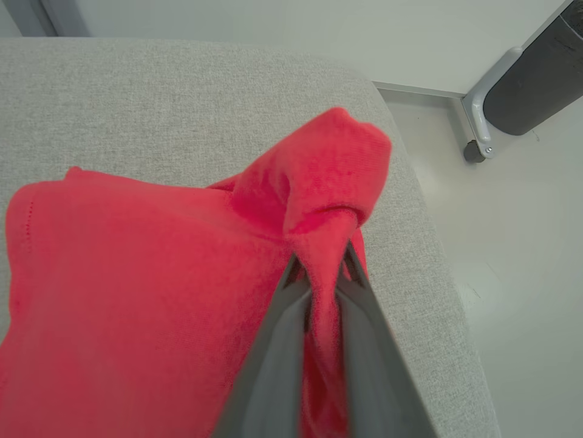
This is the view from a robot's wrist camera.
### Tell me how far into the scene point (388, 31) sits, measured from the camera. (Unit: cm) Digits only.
65.1

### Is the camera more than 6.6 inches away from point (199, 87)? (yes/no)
Yes

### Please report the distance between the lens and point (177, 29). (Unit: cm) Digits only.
60.5

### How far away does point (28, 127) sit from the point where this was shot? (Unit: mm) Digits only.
226

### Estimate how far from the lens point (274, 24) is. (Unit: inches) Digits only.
24.2

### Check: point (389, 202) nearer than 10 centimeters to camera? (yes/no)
No

